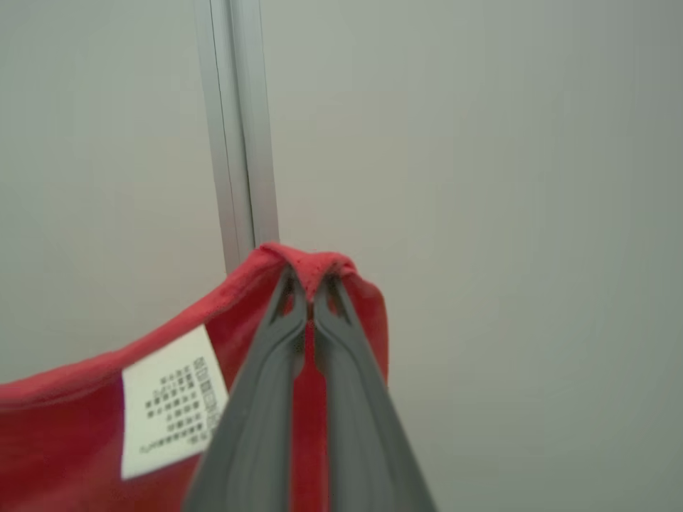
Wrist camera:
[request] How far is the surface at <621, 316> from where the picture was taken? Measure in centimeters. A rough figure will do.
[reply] about 40 centimeters
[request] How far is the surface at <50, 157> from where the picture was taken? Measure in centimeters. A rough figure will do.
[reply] about 39 centimeters
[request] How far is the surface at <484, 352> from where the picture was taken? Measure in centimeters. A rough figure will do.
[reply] about 42 centimeters
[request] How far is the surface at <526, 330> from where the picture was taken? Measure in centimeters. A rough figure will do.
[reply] about 41 centimeters
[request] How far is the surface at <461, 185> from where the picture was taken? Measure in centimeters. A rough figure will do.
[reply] about 38 centimeters
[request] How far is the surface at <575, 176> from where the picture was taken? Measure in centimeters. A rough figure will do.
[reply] about 37 centimeters
